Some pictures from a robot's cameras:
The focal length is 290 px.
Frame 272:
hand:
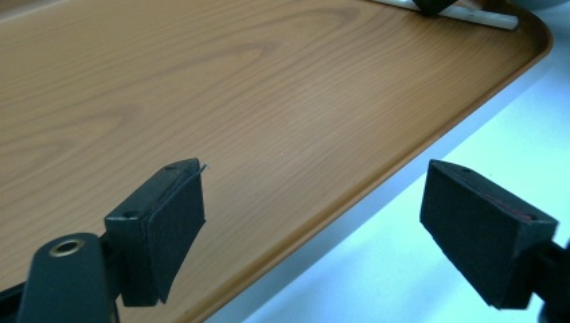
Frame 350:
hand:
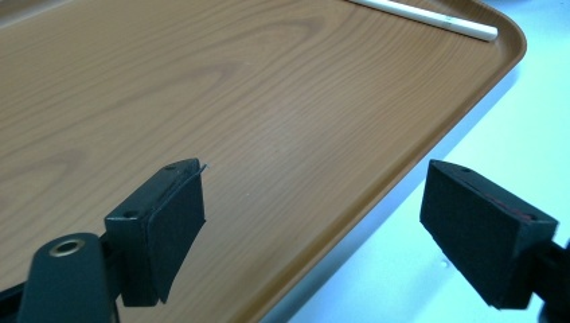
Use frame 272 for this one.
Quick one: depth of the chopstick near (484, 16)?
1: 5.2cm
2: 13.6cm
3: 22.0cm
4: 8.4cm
3
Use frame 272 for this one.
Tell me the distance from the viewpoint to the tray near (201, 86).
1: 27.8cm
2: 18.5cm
2
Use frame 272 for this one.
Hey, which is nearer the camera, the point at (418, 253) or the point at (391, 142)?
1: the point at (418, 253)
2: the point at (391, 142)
1
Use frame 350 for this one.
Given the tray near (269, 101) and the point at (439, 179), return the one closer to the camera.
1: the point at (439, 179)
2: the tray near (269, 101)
1
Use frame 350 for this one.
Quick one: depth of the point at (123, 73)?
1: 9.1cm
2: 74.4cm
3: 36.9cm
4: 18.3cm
4
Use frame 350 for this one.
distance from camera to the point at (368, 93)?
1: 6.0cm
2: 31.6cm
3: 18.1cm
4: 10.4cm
3
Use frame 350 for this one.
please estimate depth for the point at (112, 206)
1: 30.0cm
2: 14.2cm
2
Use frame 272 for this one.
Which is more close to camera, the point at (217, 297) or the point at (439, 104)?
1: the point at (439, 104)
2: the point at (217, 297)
2
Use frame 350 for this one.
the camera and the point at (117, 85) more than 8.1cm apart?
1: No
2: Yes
2
